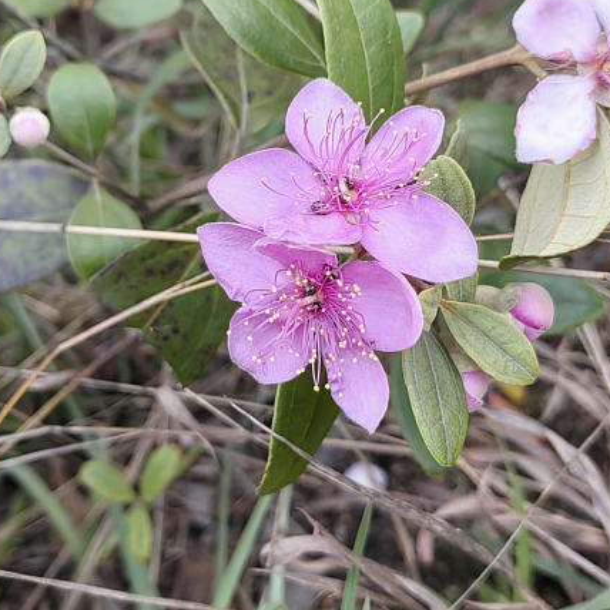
The pink petal at (421, 238) is how far from the camera (millimetres)? Tell me briefly. Answer: 213 mm from the camera.
How far away does the pink flower at (352, 187) sit from the point where this was shot (millimetres)? Tell me briefly. Answer: Somewhere near 230 mm.
Compute the depth of the pink blossom pair at (325, 220) in camera coordinates. I need it in millimetres. Tell me briefly. Answer: About 216 mm.
Is the spot at (312, 344) more distant from the camera than 100 mm? Answer: Yes
